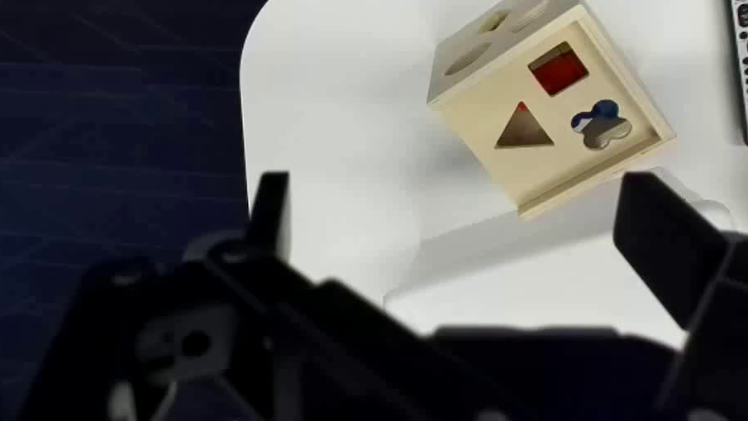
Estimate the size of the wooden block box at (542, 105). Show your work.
Physical size ≈ 18.5 cm
Opposite edges: (481, 16), (596, 184)
Size in the image = sqrt((596 - 481)^2 + (184 - 16)^2) = 204 px
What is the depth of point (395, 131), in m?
0.677
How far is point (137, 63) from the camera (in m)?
1.627
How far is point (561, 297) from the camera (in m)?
0.586
